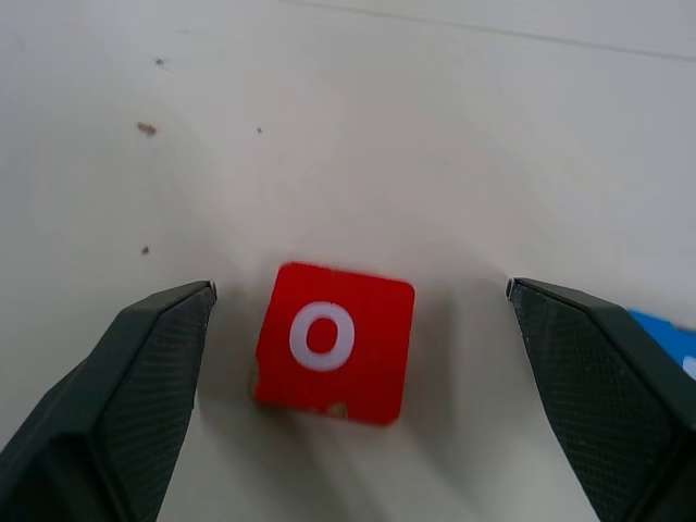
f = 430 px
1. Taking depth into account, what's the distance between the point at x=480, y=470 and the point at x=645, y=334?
~46mm
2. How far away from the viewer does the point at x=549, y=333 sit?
~85mm
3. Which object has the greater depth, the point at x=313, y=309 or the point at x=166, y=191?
the point at x=166, y=191
